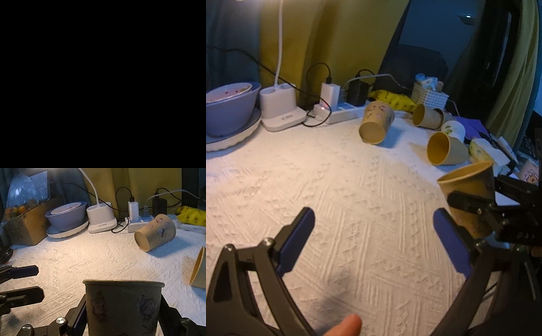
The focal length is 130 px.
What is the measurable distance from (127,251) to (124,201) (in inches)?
8.31

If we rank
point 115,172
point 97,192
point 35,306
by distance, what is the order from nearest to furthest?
point 35,306 → point 115,172 → point 97,192

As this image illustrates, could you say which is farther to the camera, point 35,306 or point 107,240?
point 107,240

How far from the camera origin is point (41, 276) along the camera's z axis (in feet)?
0.906

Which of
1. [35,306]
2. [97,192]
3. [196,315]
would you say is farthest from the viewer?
[97,192]

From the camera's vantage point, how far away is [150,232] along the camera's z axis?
247 mm

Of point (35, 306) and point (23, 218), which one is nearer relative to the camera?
point (35, 306)

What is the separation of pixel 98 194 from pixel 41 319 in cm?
40.7

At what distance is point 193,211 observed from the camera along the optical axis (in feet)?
0.935

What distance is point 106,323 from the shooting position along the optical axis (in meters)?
0.069

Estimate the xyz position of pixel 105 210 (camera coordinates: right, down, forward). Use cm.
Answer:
(0.5, -14.4, 41.9)

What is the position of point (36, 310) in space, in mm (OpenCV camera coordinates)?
(-132, 105, 196)

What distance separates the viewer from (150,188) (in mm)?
349

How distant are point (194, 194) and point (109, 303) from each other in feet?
1.527

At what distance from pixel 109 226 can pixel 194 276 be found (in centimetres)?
29.6

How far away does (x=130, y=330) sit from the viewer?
0.065 m

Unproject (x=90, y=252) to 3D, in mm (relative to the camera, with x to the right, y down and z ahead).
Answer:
(-33, 0, 322)

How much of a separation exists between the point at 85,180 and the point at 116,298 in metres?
0.441

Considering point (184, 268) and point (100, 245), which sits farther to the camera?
point (100, 245)

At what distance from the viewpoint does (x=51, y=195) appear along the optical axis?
1.635ft

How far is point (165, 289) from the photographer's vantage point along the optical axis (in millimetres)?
180

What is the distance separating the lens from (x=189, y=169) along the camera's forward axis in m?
0.281

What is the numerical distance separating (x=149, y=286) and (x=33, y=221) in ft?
1.536
